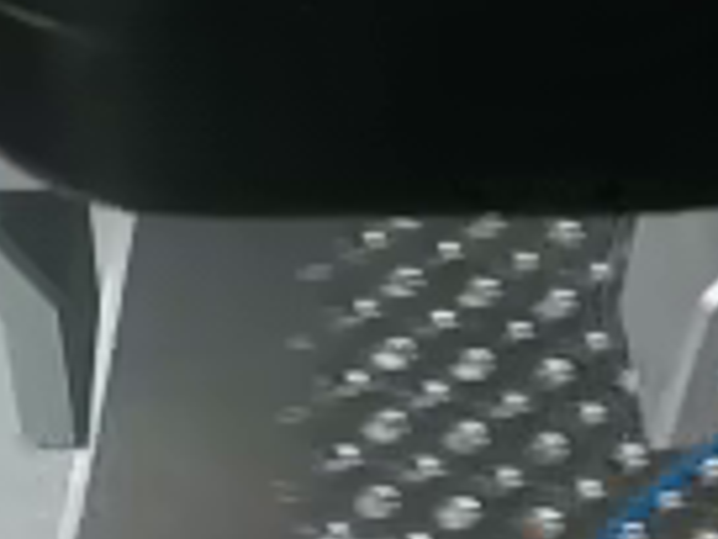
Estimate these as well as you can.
1. Report the depth value at the point at [171, 330].
1: 61.8 cm
2: 40.4 cm
2: 40.4 cm
2. What distance separates the point at [171, 330] from the point at [451, 251]?
1: 7.7 cm
2: 5.3 cm
1: 7.7 cm
3. How far is the point at [187, 483] from where the picture was taken?
1: 68.3 cm
2: 38.7 cm
3: 120.4 cm
4: 22.0 cm
2: 38.7 cm
4. How far into the scene is the point at [92, 472], counting from the camera?
1: 38.5 cm
2: 154.3 cm
3: 77.1 cm
1: 38.5 cm
5. How far does the camera sit from the point at [435, 287]?
1: 41.8 cm
2: 23.2 cm
3: 75.4 cm
1: 41.8 cm
